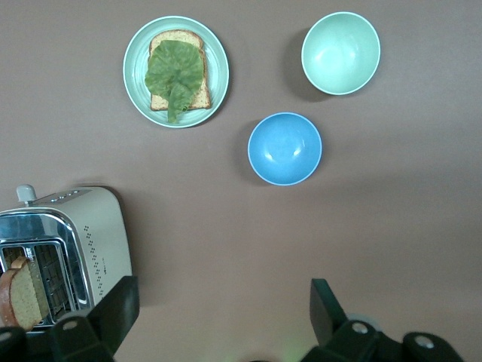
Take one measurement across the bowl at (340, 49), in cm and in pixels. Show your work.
Actual size: about 13.5 cm
Edges: (301, 53), (379, 53)
Apparent size = 379 - 301 = 78 px
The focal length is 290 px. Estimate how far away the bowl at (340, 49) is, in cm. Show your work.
Depth = focal length * actual size / apparent size = 290 * 13.5 / 78 = 50.2 cm
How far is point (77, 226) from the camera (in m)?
0.462
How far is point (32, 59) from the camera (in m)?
0.566
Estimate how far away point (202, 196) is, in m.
0.615
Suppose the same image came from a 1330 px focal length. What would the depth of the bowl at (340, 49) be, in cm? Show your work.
Depth = focal length * actual size / apparent size = 1330 * 13.5 / 78 = 230.2 cm
